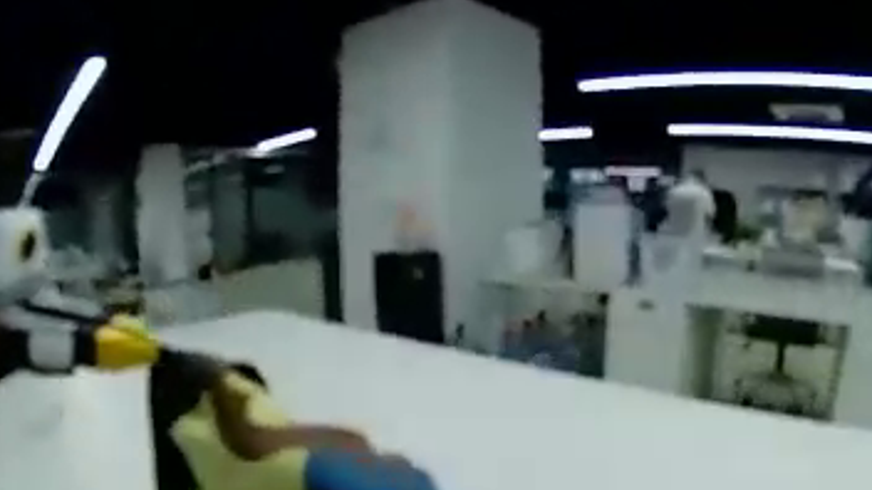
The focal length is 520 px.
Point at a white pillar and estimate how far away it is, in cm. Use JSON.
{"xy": [442, 92], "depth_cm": 280.8}
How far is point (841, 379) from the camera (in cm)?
190.4
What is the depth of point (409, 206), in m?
3.028
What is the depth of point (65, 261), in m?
4.186
